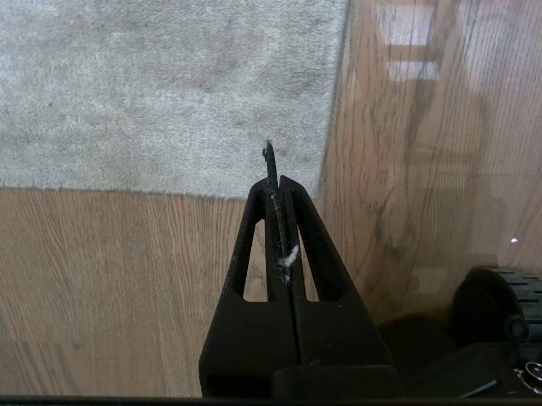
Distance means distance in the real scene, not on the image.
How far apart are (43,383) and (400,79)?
74.6 centimetres

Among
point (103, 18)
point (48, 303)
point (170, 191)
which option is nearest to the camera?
point (103, 18)

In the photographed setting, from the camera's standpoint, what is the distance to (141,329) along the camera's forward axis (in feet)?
1.874

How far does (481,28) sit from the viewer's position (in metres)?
0.422

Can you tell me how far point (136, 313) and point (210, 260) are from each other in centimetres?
15.7

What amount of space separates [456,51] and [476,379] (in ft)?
1.130

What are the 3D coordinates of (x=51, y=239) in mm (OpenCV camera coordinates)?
(-316, 54, 503)

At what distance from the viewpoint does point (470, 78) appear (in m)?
0.442

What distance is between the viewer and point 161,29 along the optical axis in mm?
396

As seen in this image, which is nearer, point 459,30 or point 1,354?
point 459,30

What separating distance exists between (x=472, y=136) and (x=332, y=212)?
19.4 cm

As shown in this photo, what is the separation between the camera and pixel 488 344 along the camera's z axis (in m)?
0.387

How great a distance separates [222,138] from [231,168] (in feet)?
0.125

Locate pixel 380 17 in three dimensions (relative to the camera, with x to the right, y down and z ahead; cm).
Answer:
(11.9, -20.2, 41.3)

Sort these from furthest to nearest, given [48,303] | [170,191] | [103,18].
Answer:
[48,303] > [170,191] > [103,18]

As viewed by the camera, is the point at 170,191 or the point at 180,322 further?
the point at 180,322

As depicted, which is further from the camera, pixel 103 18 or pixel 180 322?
pixel 180 322

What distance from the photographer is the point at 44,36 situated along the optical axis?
15.46 inches

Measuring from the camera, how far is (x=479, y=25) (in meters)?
0.420

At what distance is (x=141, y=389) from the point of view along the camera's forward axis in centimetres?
62.2

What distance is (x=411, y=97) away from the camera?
0.448m

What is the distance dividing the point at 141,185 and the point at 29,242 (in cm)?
20.4

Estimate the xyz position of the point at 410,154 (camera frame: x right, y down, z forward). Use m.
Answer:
(0.174, -0.060, 0.476)
